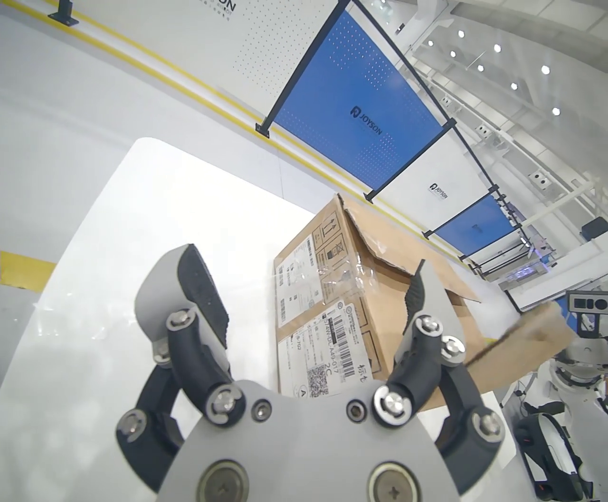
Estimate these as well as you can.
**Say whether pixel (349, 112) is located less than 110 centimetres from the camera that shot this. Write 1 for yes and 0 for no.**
0

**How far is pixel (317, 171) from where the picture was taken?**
Pixel (317, 171) is at a depth of 234 centimetres.

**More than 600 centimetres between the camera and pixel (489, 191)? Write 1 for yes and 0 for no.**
0

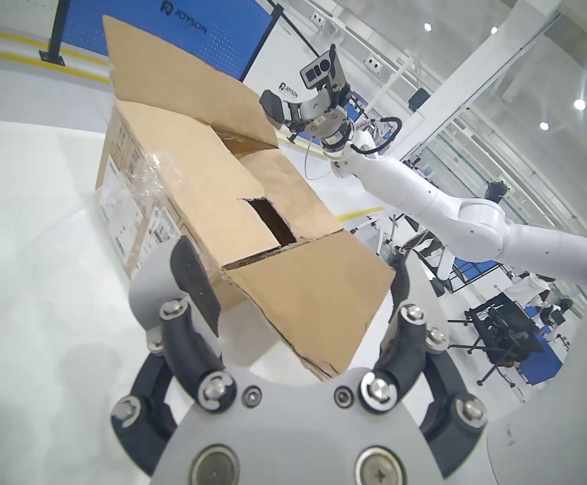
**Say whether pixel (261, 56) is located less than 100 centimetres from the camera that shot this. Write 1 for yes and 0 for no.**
0

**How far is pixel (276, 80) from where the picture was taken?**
Pixel (276, 80) is at a depth of 255 centimetres.

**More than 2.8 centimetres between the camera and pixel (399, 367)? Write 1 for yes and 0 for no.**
1

